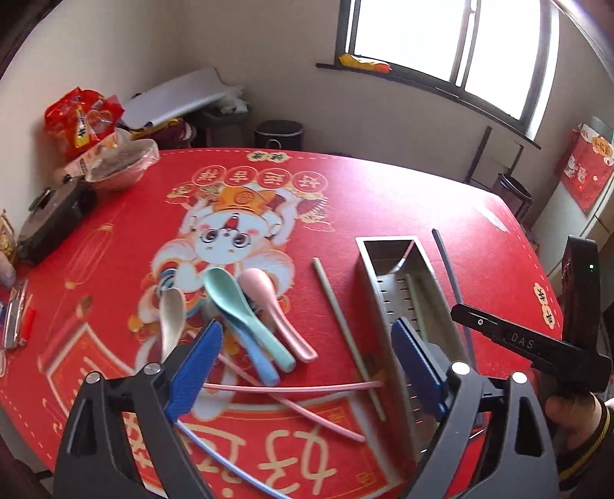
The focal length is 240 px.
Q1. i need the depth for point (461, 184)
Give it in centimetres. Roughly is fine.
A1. ~54 cm

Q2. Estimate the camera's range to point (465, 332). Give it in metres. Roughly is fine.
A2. ~0.26 m

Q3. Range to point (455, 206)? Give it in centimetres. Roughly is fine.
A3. ~46 cm

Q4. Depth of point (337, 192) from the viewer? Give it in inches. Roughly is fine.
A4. ~17 in

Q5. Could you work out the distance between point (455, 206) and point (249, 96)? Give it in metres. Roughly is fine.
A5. ~1.11 m

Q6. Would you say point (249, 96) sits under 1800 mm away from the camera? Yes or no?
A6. yes

